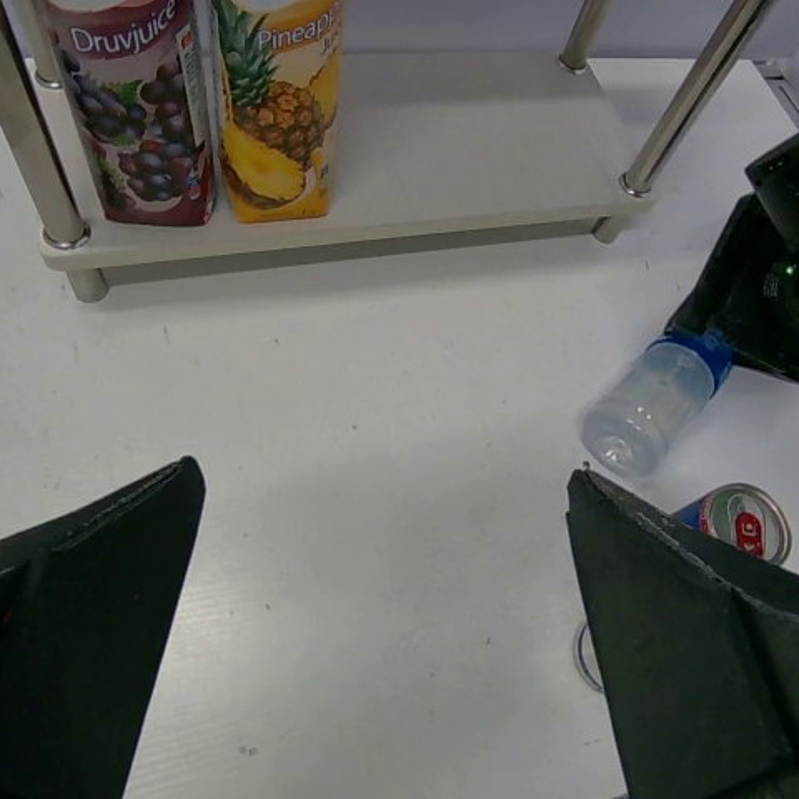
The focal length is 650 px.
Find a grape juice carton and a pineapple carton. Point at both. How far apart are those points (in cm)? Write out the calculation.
Grape juice carton: at (132, 50), depth ≈ 33.0 cm
Pineapple carton: at (275, 45), depth ≈ 34.8 cm
Gap across the image ≈ 7.1 cm
Depth gap = 34.8 - 33.0 = 1.8 cm
Straight-line distance = √(gap across the image² + depth gap²) = √(7.1² + 1.8²) = 7.3 cm
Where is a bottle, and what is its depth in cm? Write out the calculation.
Position in the image: (631, 428)
Edges: (628, 372), (688, 423)
Apparent size = √((688 - 628)² + (423 - 372)²) = 79 px
Physical size ≈ 5.6 cm
Depth = focal length · physical size / apparent size = 650 · 5.6 / 79 = 46.1 cm
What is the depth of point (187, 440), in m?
0.46
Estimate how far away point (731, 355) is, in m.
0.45
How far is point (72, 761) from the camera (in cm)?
9.4
